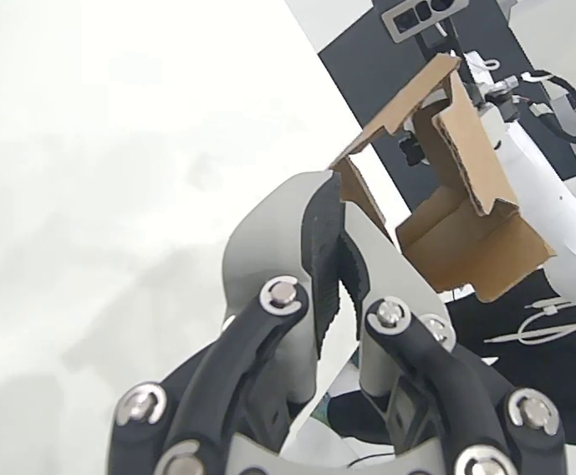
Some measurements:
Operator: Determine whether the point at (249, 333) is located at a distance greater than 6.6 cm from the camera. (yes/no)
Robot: Yes.
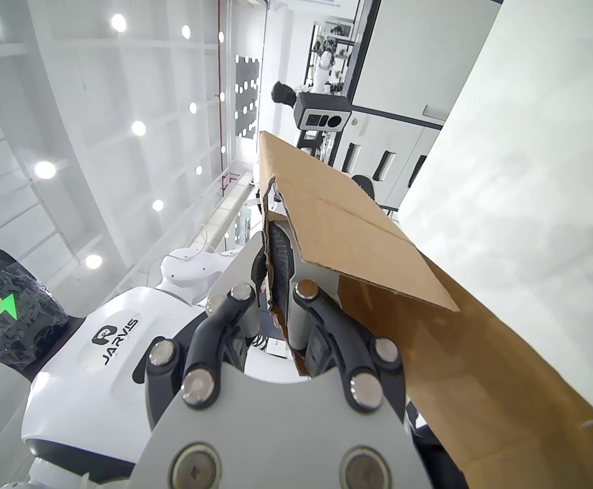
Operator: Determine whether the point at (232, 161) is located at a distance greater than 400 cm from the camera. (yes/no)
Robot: Yes.
